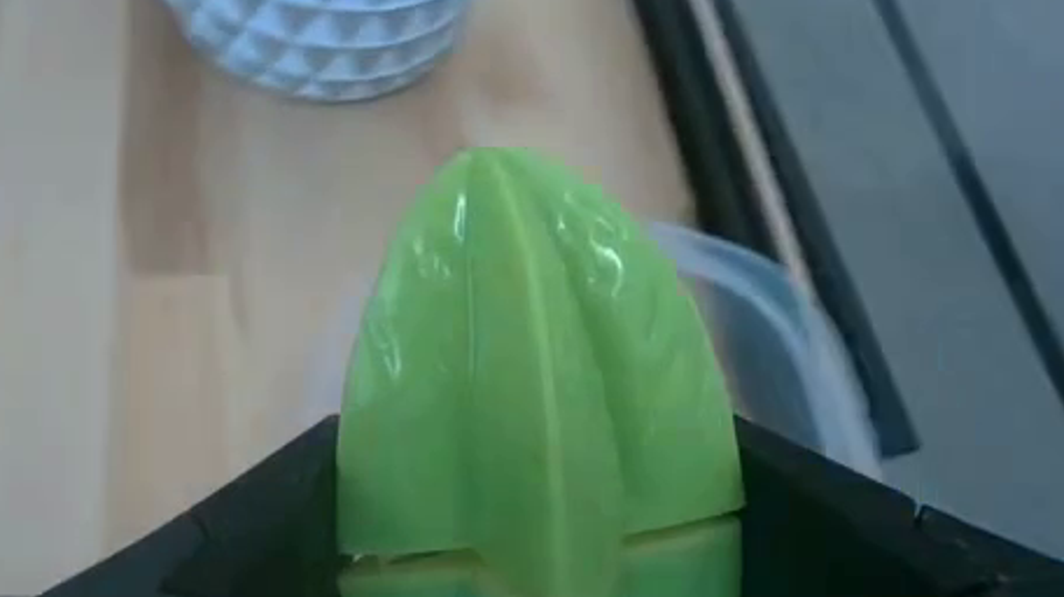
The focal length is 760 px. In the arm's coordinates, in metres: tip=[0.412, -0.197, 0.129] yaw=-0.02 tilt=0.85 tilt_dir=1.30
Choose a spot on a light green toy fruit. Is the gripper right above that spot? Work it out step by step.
Light green toy fruit: at (537, 434)
Going straight down, the gripper lands at: (528, 440)
Error right in the image ≈ -0.009 m
Error up in the image ≈ -0.007 m
Image right, in the arm's axes = (cos(yaw), sin(yaw)) = (cos(-0.02), sin(-0.02)) = (1.000, -0.020)
Image up, in the arm's axes = (-sin(yaw), cos(yaw)) = (0.020, 1.000)
Move = error right × image right + error up × image up = -0.009 × (1.000, -0.020) + (-0.007) × (0.020, 1.000) = (-0.009, -0.007) m
Target = tip + move = (0.412, -0.197) + (-0.009, -0.007) = (0.403, -0.204) m
Distance to move = √((-0.009)² + (-0.007)²) = 0.011 m
Lined up (within 0.02 m)? 0.011 < 0.02, so yes
